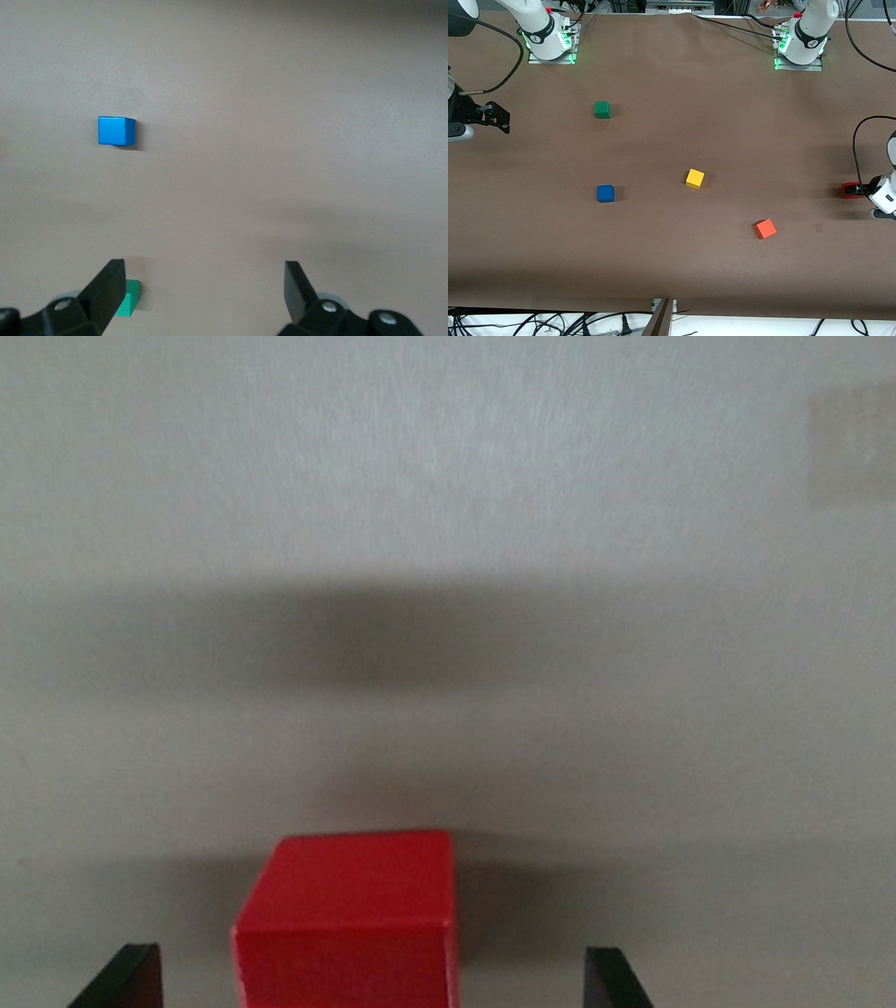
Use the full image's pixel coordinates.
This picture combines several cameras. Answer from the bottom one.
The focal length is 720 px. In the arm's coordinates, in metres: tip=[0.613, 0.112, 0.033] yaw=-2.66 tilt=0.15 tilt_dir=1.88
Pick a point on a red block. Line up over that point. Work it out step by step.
Red block: at (351, 970)
Going straight down, the gripper lands at: (376, 963)
Error right in the image: about -0.005 m
Error up in the image: about -0.002 m
Image right, in the arm's axes = (cos(yaw), sin(yaw)) = (cos(-2.66), sin(-2.66)) = (-0.886, -0.463)
Image up, in the arm's axes = (-sin(yaw), cos(yaw)) = (0.463, -0.886)
Move = error right * image right + error up * image up = -0.005 * (-0.886, -0.463) + (-0.002) * (0.463, -0.886) = (0.004, 0.004) m
Target = tip + move = (0.613, 0.112) + (0.004, 0.004) = (0.617, 0.116) m
Distance to move = sqrt(0.004^2 + 0.004^2) = 0.006 m
Lined up before the move (within 0.02 m)? 0.006 < 0.02, so yes
